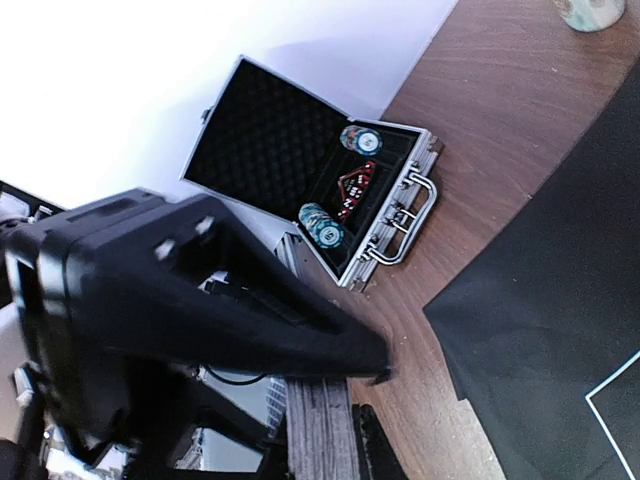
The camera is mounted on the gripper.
Q: The mug at (578,19) is the target. How far do I shift sideways and vertically to align?
A: Roughly 242mm to the right and 195mm up.
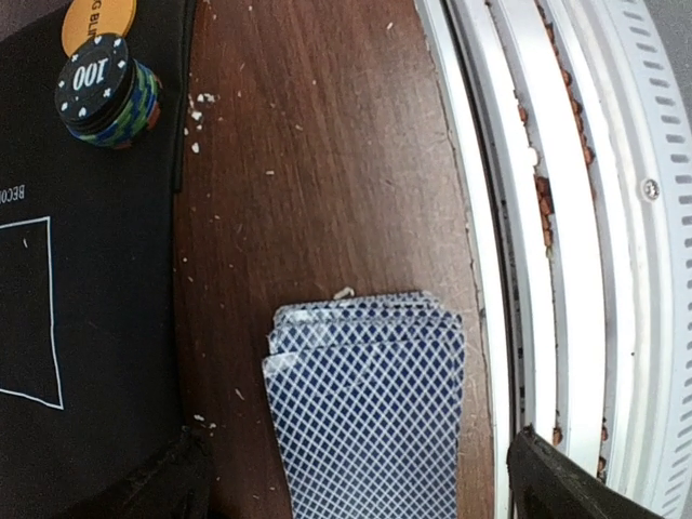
Q: The orange disc at (90,18) is the target. How far do I shift sideways and vertically to align?
A: Roughly 138mm to the left and 152mm up.
